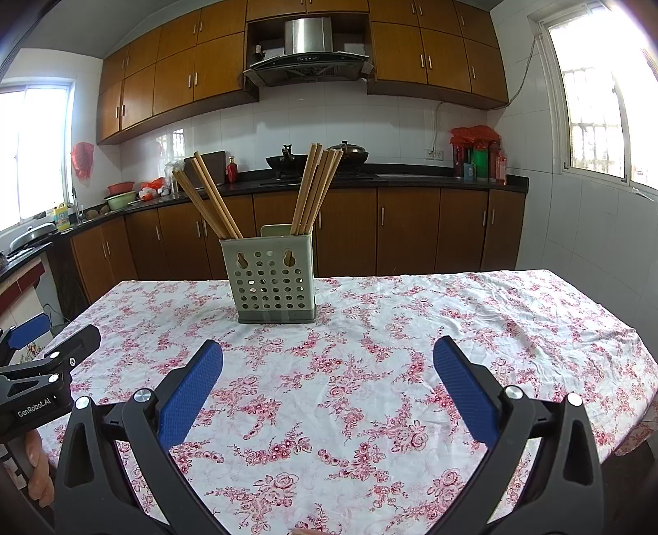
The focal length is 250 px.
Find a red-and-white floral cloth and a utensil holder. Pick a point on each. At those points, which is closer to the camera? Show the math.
Red-and-white floral cloth: at (330, 424), depth ≈ 21.9 cm
Utensil holder: at (270, 268), depth ≈ 35.4 cm
Compare the depths: 21.9 < 35.4
Closer: red-and-white floral cloth
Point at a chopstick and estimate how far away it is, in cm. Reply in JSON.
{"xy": [206, 179], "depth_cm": 28.1}
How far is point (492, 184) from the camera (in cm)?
140.1
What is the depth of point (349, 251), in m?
1.589
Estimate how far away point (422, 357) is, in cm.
30.1
